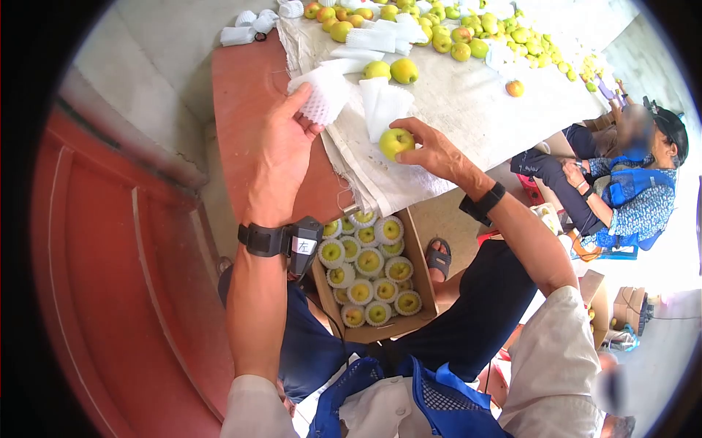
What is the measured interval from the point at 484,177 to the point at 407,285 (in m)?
0.472

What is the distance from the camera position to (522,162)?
0.696 m

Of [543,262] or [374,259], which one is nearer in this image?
[543,262]

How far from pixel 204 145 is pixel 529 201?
5.330 feet

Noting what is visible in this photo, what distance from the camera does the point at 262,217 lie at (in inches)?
8.91

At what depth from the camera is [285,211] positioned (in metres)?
0.247

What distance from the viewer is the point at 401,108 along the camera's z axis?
353 mm

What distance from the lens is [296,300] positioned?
1.272 feet

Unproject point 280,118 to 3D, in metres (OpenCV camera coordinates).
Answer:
(-0.096, -0.113, 0.201)

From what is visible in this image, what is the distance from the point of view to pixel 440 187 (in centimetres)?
41.7

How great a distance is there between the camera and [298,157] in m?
0.254

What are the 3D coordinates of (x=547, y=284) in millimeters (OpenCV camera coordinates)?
(277, 92, 265)

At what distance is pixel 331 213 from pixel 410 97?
24.8cm

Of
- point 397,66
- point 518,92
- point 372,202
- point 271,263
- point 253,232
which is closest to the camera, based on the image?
point 253,232

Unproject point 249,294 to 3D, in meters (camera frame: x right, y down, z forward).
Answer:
(-0.150, 0.083, 0.235)

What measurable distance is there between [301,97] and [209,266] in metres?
0.724

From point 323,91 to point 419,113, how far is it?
28.8cm

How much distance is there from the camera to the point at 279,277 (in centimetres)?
26.1

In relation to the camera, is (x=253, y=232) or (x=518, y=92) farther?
(x=518, y=92)

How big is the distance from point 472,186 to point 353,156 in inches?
8.57

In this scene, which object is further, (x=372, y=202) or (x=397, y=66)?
(x=397, y=66)

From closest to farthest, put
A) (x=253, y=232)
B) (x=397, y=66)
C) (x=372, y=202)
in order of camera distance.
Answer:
(x=253, y=232)
(x=372, y=202)
(x=397, y=66)

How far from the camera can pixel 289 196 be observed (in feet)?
0.804
